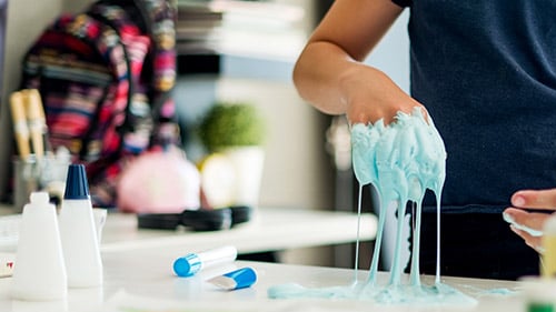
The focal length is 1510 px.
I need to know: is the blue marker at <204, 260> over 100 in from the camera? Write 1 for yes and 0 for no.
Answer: 0
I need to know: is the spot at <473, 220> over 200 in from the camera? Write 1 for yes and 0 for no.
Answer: 0
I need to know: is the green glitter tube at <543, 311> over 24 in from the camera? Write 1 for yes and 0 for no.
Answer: 1
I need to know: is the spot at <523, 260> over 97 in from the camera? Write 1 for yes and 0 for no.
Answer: 0
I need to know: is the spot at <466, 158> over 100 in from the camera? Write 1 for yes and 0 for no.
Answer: 0
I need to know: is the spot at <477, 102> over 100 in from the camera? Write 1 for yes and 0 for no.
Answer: 0
